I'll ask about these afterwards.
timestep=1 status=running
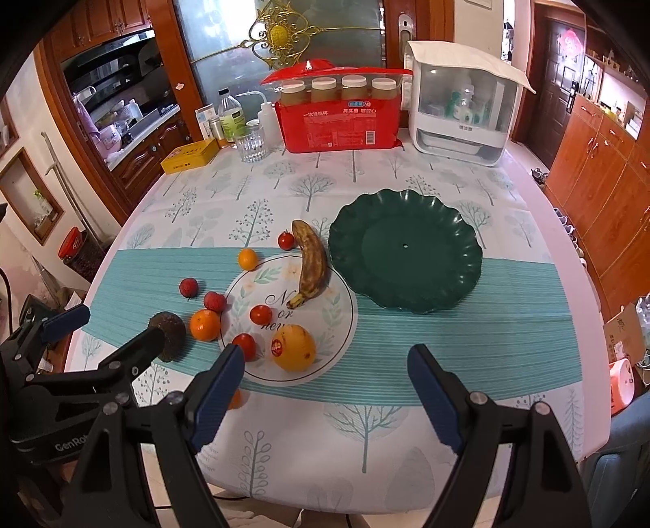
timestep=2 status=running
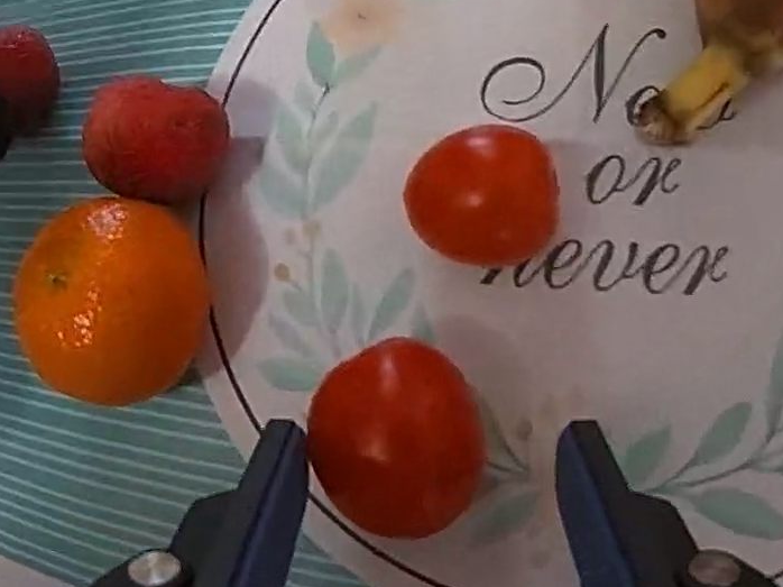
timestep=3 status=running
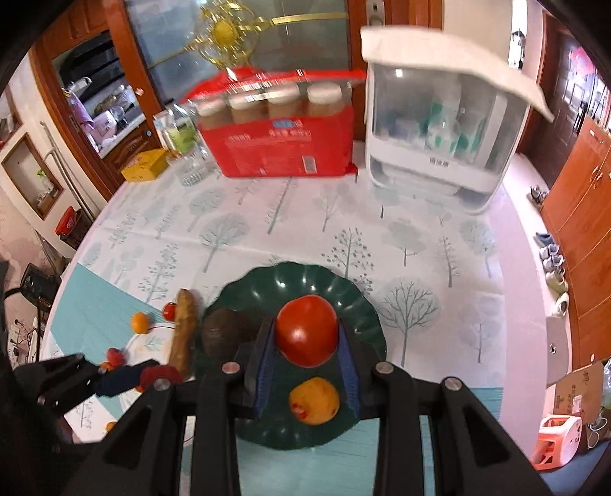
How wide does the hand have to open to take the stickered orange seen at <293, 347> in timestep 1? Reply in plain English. Just about 5.1cm.
